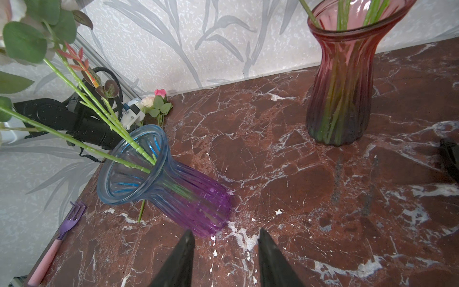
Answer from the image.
Input: Suppose the gripper slides to the right. Is it moving toward the stem at x=142, y=168? Yes or no?
Output: no
Input: Relative to the gripper, is the purple vase at x=192, y=198 on the left side? Yes or no?
Output: yes
Input: If the gripper moves 24cm forward, will its fingertips overshoot the stem at x=142, y=168? Yes or no?
Output: yes
